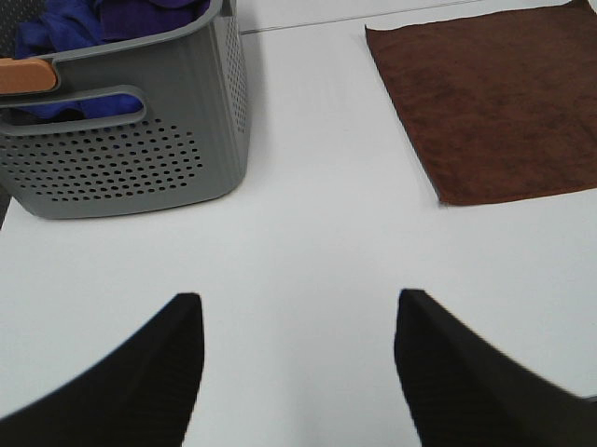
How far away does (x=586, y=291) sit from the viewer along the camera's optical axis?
38.6 cm

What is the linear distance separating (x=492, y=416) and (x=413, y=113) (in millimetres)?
508

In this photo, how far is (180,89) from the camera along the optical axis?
365 millimetres

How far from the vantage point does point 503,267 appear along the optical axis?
40.6 cm

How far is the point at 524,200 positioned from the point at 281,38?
41.1 cm

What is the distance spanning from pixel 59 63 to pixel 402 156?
0.337 meters

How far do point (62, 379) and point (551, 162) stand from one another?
0.499 m

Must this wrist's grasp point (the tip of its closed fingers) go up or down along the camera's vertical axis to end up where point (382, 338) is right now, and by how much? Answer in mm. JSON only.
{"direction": "down", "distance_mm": 78}

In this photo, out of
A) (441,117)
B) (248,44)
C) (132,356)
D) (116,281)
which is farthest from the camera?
(248,44)

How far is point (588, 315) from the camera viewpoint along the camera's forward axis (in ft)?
1.223

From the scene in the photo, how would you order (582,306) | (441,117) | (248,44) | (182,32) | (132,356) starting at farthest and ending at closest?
(248,44) > (441,117) > (582,306) > (182,32) > (132,356)

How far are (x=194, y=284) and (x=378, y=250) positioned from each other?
17.2 centimetres

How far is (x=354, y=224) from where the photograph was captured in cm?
45.0

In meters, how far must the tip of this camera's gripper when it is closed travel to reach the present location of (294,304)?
0.284

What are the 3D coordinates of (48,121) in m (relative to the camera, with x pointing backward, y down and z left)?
(-0.382, -0.067, 0.204)

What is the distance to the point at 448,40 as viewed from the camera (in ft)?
2.096

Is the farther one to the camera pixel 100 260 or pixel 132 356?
pixel 100 260

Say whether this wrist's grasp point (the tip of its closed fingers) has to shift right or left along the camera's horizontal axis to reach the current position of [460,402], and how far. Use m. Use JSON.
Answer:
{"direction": "right", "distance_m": 0.029}

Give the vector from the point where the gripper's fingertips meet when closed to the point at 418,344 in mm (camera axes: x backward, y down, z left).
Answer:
(18, -1, -27)

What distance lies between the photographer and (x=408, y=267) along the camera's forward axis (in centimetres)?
41.4

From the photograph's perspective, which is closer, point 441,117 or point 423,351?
point 423,351

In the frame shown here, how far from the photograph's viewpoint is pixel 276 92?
597 millimetres

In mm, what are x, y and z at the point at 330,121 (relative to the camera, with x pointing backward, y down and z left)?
(-552, -98, -41)

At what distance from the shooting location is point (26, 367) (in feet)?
1.254

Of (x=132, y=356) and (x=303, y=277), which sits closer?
(x=132, y=356)

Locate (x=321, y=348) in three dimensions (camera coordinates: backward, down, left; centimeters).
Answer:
(-37.2, 11.7, -2.0)

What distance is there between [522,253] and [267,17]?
1.699 feet
